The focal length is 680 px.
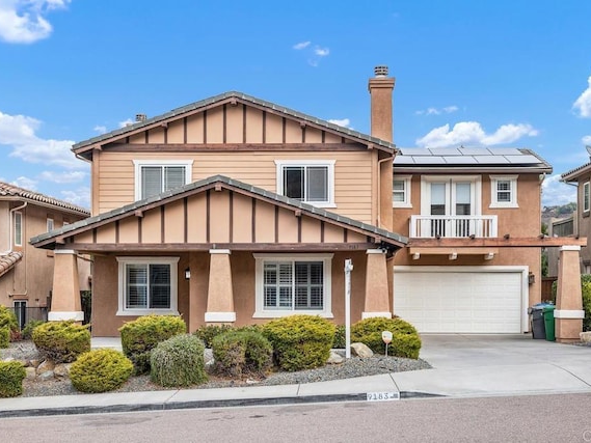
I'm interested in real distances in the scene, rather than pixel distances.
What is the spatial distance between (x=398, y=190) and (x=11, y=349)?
13462 millimetres

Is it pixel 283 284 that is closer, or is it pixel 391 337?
pixel 391 337

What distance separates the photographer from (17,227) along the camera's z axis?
24584 millimetres

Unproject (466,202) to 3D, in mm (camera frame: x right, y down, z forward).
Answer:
(6101, -666, 24204)

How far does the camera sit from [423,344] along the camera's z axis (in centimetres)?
1988

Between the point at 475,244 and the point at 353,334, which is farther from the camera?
the point at 475,244

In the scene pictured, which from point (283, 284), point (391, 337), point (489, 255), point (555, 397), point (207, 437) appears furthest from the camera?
point (489, 255)

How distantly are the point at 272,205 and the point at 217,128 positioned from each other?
4348 mm

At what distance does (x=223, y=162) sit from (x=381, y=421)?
40.1 ft

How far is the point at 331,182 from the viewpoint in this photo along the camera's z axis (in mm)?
20456

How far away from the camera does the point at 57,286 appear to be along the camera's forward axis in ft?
58.5

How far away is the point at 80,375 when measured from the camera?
512 inches

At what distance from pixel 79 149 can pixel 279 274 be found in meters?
7.14

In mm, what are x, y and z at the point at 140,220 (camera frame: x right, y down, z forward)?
(-3978, -27, 17584)

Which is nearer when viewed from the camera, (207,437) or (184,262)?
(207,437)

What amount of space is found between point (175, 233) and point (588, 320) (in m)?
12.8

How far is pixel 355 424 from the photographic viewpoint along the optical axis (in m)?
9.69

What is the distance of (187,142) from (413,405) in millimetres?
12161

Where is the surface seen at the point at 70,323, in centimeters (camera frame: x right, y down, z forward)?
(-494, 223, 1502)

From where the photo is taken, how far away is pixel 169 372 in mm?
13134

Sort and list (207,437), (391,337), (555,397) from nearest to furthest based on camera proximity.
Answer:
1. (207,437)
2. (555,397)
3. (391,337)

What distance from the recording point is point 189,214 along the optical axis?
1757 centimetres

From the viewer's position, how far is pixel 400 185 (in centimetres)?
2422
